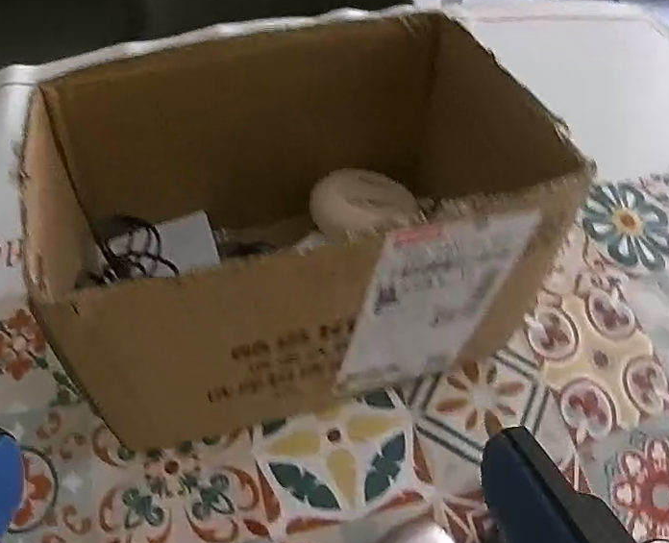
How far is the spot at (27, 167) from where the picture was taken?
Answer:
About 0.231 metres.
How far is the spot at (252, 145) from where the picture was taken?
Answer:
About 0.353 metres.
How far is the spot at (436, 112) from where the picture was taken?
Answer:
About 0.369 metres.
How far is the spot at (417, 161) from where the picture was taken?
Answer:
About 0.412 metres.
How far is the spot at (578, 379) from where the picture was taken?
Answer:
About 0.357 metres.
How far is the spot at (294, 367) from where the picture was taken?
Answer:
About 0.279 metres.
please estimate depth for the spot at (422, 202)
Answer:
About 0.413 metres.
